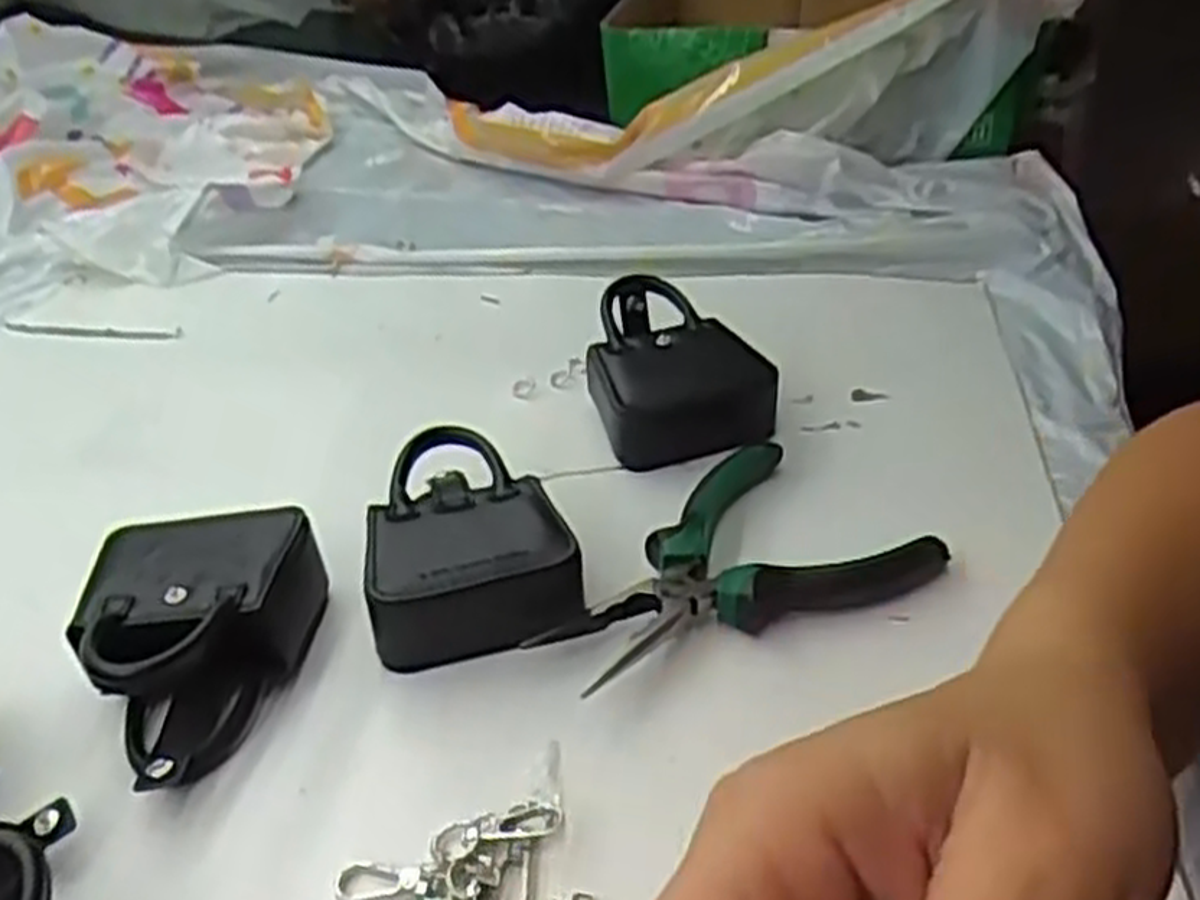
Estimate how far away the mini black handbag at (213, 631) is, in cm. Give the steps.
Endpoints: (195, 517), (195, 782)
True span ≈ 9.3 cm
Span in the image = 782 - 517 = 265 px
Focal length ≈ 1110 px
Depth = focal length × true span / span in the image = 1110 × 9.3 / 265 = 39.0 cm
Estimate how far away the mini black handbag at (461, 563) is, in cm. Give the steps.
Endpoints: (455, 426), (455, 662)
True span ≈ 9.2 cm
Span in the image = 662 - 426 = 236 px
Depth = focal length × true span / span in the image = 1110 × 9.2 / 236 = 43.3 cm
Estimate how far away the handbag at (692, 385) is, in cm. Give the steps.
Endpoints: (649, 275), (649, 470)
True span ≈ 9.2 cm
Span in the image = 470 - 275 = 195 px
Depth = focal length × true span / span in the image = 1110 × 9.2 / 195 = 52.4 cm
